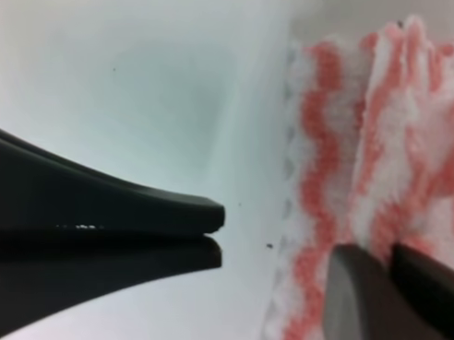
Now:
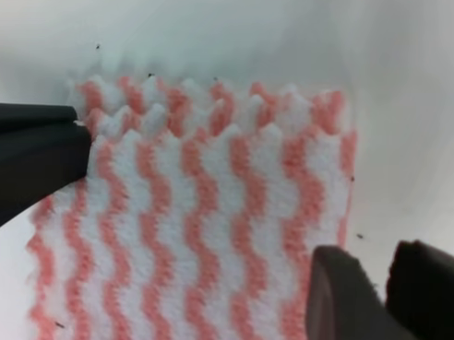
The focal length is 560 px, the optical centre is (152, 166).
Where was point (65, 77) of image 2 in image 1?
[284, 36]
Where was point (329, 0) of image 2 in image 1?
out of view
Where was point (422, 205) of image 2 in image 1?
out of view
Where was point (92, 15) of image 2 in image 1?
out of view
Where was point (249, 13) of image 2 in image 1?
out of view
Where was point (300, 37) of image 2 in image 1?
out of view
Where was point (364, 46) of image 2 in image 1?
out of view
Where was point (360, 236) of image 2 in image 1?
out of view
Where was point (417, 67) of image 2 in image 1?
out of view
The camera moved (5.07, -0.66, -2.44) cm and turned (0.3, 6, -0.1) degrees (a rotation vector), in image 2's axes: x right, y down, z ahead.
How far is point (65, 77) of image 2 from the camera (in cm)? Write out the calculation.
Match in image 1: (284, 36)
Lens distortion: small
Without the rotation = (284, 36) rotated by (-0.3, -6, 0.1) degrees = (223, 42)
Parallax in x = 223 - 65 = 158 px
Pixels from centre = 223 - 152 = 71 px
Depth = (focal length * move right - pixels from centre * move ahead) / parallax = (560 * 5.07 - 71 * (-2.44)) / 158 = (2839.2 - (-173.24)) / 158 = 3012.44 / 158 = 19.1 cm
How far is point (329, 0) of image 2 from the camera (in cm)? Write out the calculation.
Match in image 1: out of view, so can't triangulate
Depth by eye ≈ 15.7 cm
